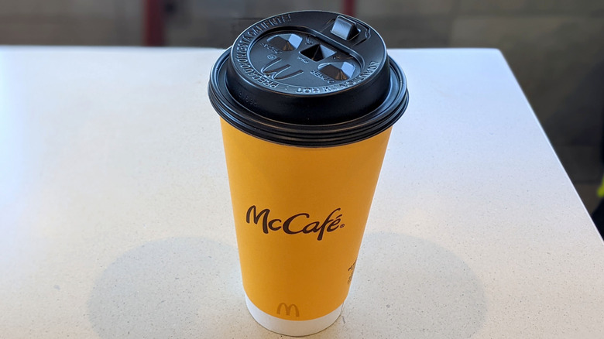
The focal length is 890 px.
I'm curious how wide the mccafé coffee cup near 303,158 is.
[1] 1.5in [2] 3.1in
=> 2
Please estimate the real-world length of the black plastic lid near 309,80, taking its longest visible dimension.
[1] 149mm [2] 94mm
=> 2
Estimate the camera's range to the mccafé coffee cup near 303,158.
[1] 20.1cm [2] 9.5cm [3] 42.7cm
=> 3
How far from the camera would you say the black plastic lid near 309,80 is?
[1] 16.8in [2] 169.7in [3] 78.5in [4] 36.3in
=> 1
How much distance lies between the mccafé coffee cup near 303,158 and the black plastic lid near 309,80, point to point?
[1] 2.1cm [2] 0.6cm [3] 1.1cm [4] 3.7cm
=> 4
